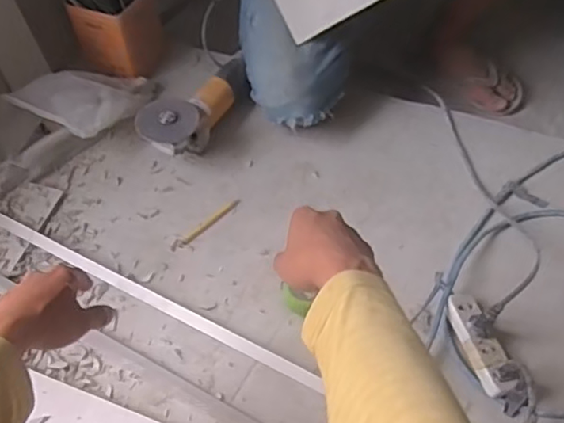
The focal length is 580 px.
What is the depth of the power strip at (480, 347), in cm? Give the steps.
Edge pixels: (450, 296), (506, 392)
True span ~ 14.2 cm
Span in pixels = sqrt((506 - 450)**2 + (392 - 296)**2) = 111 px
Distance from the camera = focal length * true span / span in pixels = 580 * 14.2 / 111 = 74.2 cm
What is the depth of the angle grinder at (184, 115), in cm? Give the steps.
Edge pixels: (138, 135), (246, 75)
True span ~ 19.8 cm
Span in pixels = sqrt((246 - 138)**2 + (135 - 75)**2) = 124 px
Distance from the camera = focal length * true span / span in pixels = 580 * 19.8 / 124 = 92.6 cm
